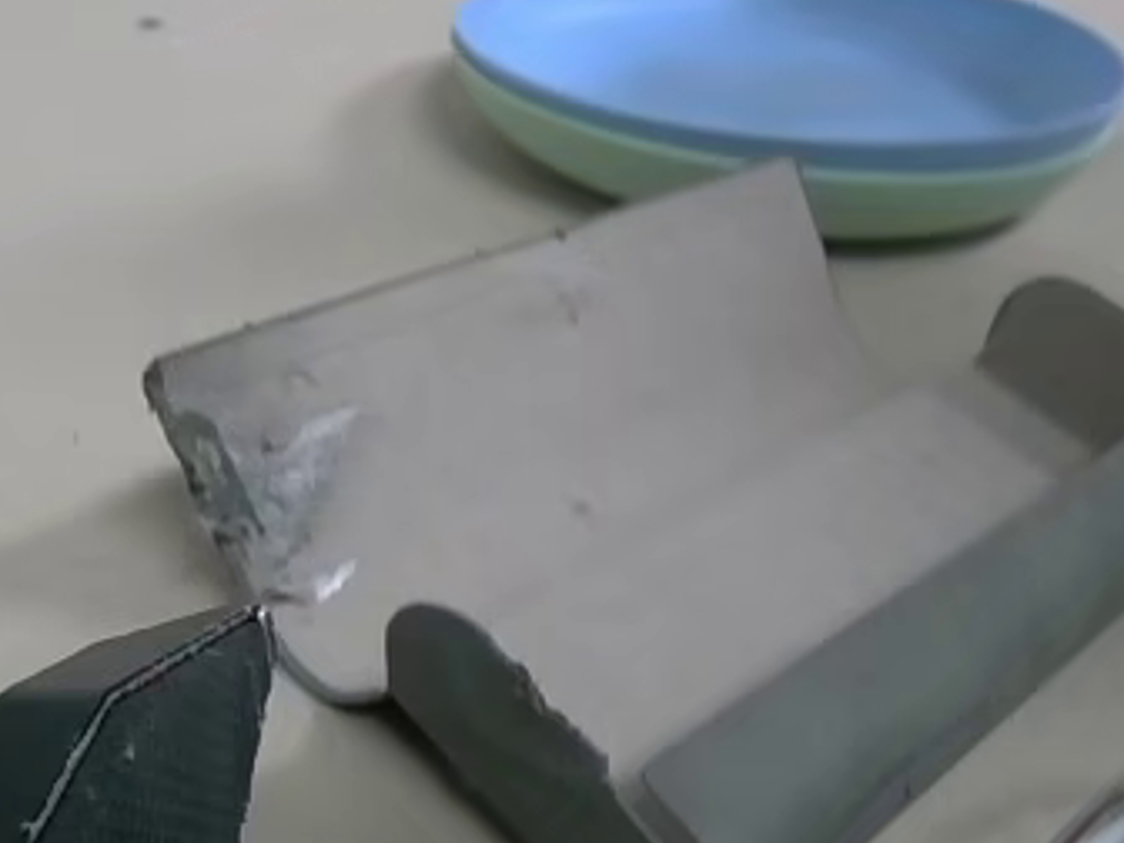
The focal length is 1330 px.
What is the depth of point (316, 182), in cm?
33.8
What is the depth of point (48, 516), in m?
0.216
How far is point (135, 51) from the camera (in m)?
0.410
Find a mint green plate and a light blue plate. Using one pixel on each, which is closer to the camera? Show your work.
Mint green plate: pixel (620, 172), depth ~ 31.4 cm
Light blue plate: pixel (851, 55), depth ~ 43.0 cm
Compare the depths: 31.4 < 43.0
Closer: mint green plate
